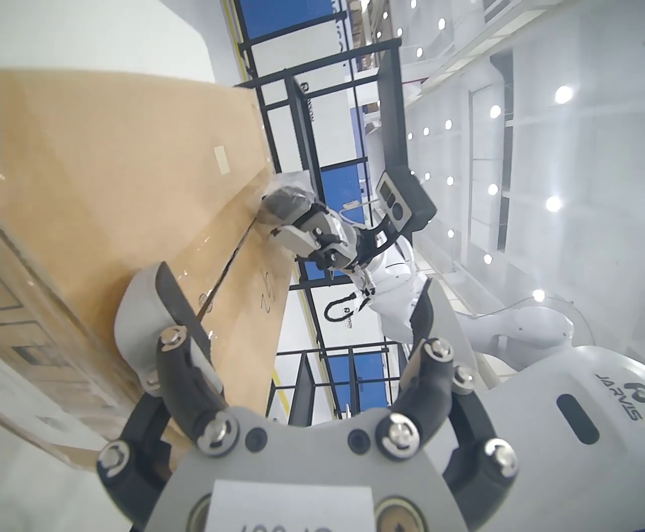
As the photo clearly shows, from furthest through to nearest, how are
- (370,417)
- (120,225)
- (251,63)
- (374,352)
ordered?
(374,352)
(251,63)
(120,225)
(370,417)

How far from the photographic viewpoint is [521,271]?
14.393ft

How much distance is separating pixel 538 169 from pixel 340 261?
5.613 m

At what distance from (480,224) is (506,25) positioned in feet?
11.478

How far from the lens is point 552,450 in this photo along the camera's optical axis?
26.4 centimetres

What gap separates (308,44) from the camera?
2.279 m

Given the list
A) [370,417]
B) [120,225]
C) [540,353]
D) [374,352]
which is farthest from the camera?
[374,352]

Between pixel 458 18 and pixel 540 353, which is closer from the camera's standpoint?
pixel 540 353

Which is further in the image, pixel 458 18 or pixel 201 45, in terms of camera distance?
pixel 458 18

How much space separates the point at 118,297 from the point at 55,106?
63 mm

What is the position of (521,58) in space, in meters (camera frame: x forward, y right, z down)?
(3.789, 3.768, -3.744)

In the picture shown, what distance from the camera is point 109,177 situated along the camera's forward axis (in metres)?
0.084

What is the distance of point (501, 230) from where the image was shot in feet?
15.838

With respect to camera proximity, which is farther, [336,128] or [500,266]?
[500,266]

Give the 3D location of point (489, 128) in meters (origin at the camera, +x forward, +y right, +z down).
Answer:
(4.641, 3.664, -2.882)

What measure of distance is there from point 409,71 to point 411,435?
6.696 m

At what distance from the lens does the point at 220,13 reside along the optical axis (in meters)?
2.042

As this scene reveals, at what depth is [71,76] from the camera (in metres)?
0.072

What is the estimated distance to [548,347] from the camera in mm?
409

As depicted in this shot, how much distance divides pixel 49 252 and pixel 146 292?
0.090ft

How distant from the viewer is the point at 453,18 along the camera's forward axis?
4330 millimetres

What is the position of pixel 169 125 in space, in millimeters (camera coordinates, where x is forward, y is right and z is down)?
(122, -73, -76)

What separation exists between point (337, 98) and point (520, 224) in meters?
4.320
